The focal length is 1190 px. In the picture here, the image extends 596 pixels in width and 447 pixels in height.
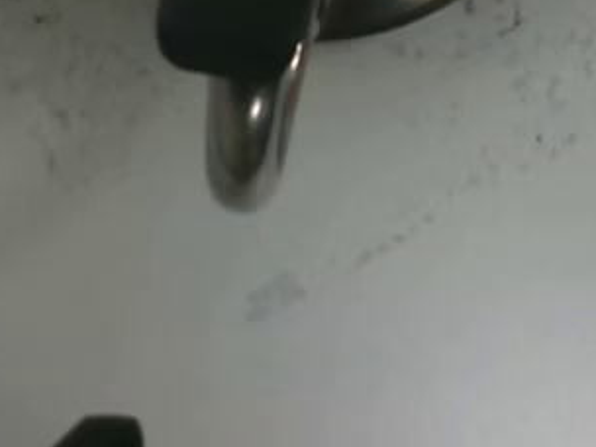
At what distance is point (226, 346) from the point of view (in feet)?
0.72

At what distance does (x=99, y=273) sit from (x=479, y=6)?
8.3 centimetres

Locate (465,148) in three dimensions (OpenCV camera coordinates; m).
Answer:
(0.030, -0.014, 0.212)

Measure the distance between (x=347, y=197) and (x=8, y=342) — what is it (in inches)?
2.61

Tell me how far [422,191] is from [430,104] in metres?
0.02

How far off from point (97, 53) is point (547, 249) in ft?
0.29

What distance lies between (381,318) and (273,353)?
21 mm

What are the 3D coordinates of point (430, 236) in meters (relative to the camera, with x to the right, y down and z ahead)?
(0.024, 0.002, 0.215)

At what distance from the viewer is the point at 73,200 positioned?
21.7 cm

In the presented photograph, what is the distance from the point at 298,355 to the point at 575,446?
0.176 ft

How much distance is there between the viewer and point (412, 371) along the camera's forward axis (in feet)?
0.72

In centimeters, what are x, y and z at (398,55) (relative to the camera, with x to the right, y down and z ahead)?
(1.8, -3.0, 21.0)

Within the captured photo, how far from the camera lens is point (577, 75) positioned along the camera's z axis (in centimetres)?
20.9

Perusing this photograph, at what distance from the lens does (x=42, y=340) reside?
0.22 meters

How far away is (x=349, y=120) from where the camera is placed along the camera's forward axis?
212mm

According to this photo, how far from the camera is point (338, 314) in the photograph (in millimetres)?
218

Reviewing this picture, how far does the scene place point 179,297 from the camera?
219 millimetres

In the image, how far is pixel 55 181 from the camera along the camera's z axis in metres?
0.22
